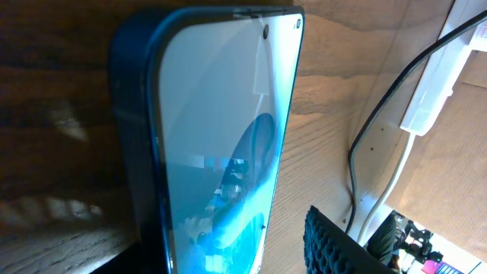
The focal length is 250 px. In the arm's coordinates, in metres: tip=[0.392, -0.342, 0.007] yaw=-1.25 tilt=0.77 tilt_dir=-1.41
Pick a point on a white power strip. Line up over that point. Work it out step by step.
White power strip: pixel (447, 61)
Where the gripper would land: (236, 218)
Gap right in the image ≈ 0.274 m
Gap up in the image ≈ 0.013 m
Image right, in the arm's axes = (cos(yaw), sin(yaw)) = (cos(-1.25), sin(-1.25)) = (0.315, -0.949)
Image up, in the arm's axes = (-sin(yaw), cos(yaw)) = (0.949, 0.315)
Move = gap right · image right + gap up · image up = 0.274 · (0.315, -0.949) + 0.013 · (0.949, 0.315) = (0.099, -0.256) m
Goal = tip + move = (0.392, -0.342) + (0.099, -0.256) = (0.491, -0.598) m
Distance to move = √(0.099² + (-0.256)²) = 0.274 m
Lined up already (within 0.02 m)? 0.274 ≥ 0.02, so no
